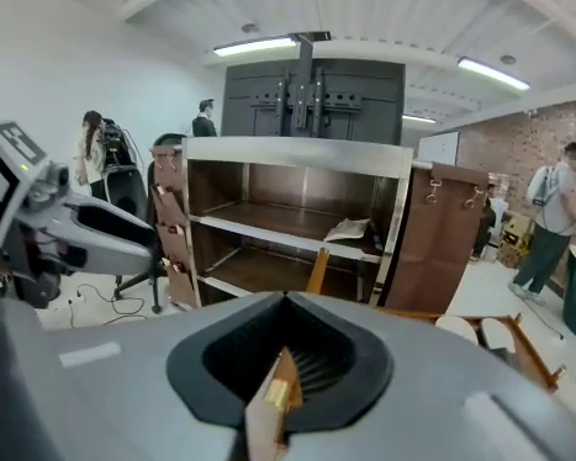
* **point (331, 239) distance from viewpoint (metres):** 0.597
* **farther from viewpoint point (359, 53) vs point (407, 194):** point (359, 53)
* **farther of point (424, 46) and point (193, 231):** point (424, 46)
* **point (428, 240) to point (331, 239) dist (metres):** 0.296
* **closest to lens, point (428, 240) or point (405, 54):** point (428, 240)
